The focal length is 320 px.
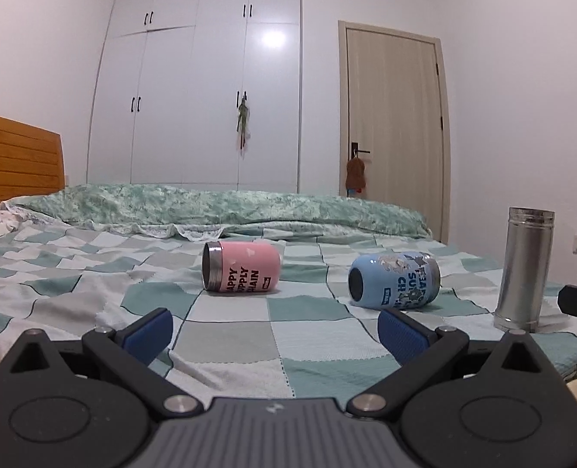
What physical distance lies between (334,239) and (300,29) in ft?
6.565

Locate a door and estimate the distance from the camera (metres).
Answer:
(392,125), 2.293 metres

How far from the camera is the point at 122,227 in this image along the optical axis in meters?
1.024

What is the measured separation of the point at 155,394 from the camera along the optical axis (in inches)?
2.45

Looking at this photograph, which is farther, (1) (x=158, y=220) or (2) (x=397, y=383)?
(1) (x=158, y=220)

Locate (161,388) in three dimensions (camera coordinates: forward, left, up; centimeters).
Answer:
(6.5, 2.9, -3.6)

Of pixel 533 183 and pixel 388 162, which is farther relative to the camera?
pixel 388 162

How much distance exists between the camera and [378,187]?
2335 mm

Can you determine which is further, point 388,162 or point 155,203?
point 388,162

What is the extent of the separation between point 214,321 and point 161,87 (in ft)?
7.871

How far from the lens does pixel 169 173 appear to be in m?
2.265

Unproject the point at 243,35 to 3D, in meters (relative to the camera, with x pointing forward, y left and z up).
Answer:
(2.178, 0.339, 1.567)

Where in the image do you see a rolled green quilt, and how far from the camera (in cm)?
[213,206], 118.1 cm

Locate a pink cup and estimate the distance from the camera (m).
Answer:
(241, 268), 0.474 m

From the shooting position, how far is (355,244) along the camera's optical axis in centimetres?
102.9

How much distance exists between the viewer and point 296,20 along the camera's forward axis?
85.84 inches

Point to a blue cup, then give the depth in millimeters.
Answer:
(393, 281), 391 millimeters

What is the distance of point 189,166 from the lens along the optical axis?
89.17 inches

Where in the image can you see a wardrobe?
[196, 85]

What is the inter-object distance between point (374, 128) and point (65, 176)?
2330 mm

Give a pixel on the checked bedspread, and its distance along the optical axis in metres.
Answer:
(234,331), 0.330 metres

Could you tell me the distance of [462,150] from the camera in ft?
7.108

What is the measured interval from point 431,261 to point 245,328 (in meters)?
0.266
